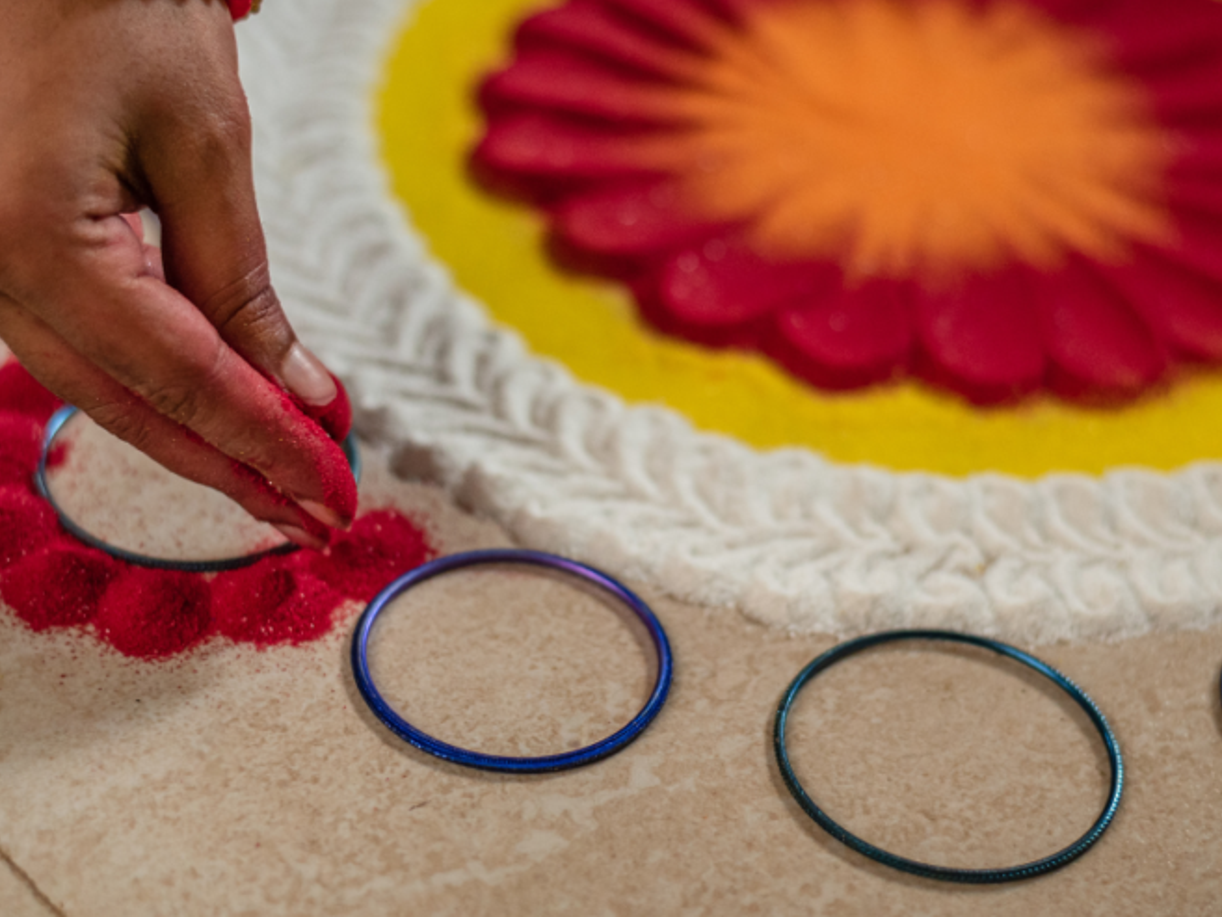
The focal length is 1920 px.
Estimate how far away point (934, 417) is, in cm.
45.7
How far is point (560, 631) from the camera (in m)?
0.399
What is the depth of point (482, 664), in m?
0.390
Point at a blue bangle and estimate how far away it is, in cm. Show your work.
Location: (908, 862)
Edge pixels: (776, 717), (1118, 806)
Span in pixels = sqrt((1118 - 776)^2 + (806 - 717)^2) = 353 px
Physical span: about 6.6 cm
Depth = focal length * physical span / span in pixels = 1920 * 6.6 / 353 = 35.9 cm
